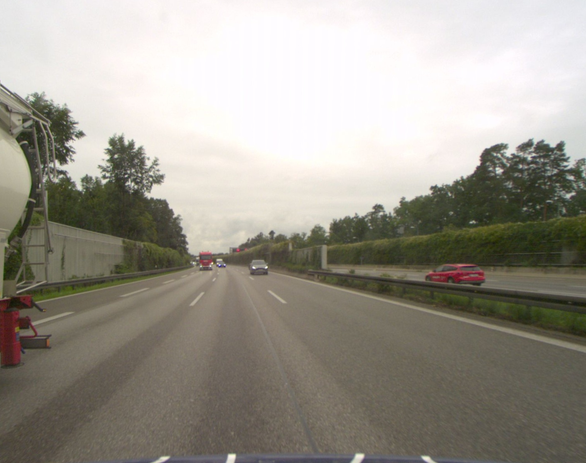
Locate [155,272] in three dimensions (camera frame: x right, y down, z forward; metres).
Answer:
(-18.34, 5.45, 47.03)

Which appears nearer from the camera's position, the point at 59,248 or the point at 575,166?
the point at 59,248

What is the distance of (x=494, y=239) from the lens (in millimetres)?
42637

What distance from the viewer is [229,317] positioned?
36.0ft

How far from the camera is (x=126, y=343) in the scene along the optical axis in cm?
746

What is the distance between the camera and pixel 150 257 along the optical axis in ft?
167

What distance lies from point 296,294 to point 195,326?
371 inches

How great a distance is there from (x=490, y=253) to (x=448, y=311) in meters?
35.9

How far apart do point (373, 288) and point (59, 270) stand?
19983 mm

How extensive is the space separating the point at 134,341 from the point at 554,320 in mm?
8947

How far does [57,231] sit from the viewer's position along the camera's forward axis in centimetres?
2314

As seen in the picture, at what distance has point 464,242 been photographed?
47956 mm

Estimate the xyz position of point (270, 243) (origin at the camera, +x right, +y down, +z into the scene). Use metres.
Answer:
(-4.58, 2.30, 66.38)

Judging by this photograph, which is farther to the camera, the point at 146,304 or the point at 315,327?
the point at 146,304

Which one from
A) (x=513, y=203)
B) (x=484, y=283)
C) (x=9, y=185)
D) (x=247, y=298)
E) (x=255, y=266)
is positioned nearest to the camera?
(x=9, y=185)

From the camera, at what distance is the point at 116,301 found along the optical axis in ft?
51.3

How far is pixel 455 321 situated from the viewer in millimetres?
10397

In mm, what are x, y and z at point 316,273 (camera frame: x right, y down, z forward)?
(1424, 3147, 27967)

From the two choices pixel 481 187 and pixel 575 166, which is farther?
pixel 575 166

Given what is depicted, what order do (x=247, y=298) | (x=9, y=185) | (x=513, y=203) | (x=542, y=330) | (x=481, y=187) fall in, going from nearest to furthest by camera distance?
(x=9, y=185) → (x=542, y=330) → (x=247, y=298) → (x=481, y=187) → (x=513, y=203)

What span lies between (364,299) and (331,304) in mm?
1941

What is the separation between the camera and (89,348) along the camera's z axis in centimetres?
694

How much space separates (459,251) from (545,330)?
141 feet
